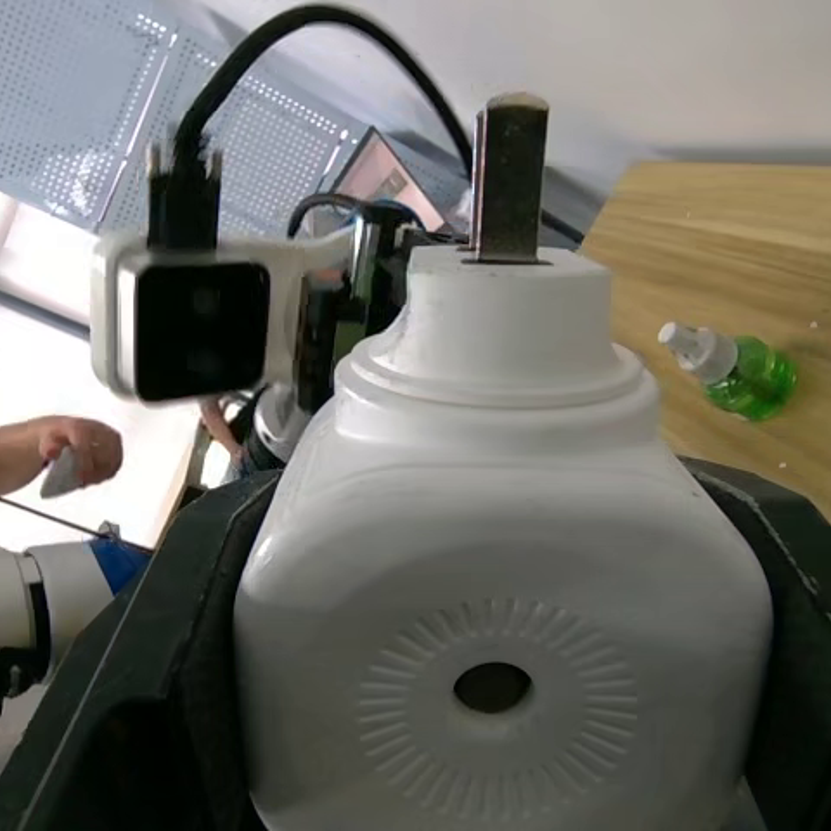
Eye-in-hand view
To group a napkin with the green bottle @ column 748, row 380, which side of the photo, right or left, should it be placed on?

Right.

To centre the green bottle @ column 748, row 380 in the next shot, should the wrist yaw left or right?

Right.

